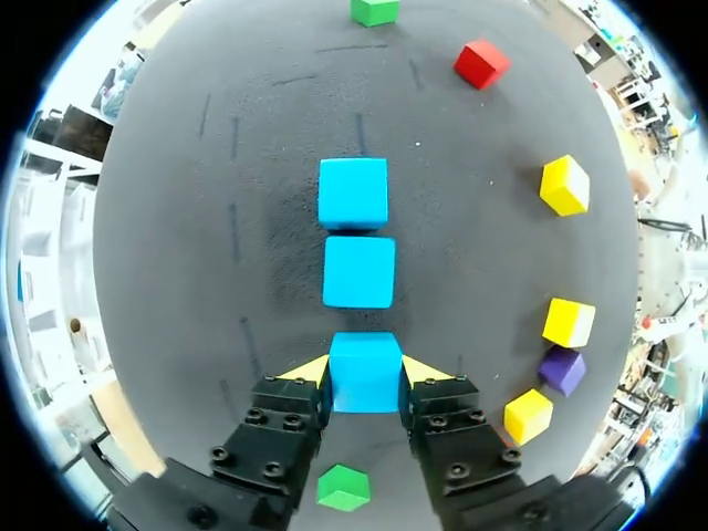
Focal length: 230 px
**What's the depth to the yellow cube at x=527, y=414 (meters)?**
0.117m

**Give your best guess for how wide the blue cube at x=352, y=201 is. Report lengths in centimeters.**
3.0cm

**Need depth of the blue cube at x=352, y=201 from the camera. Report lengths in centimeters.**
9.8cm

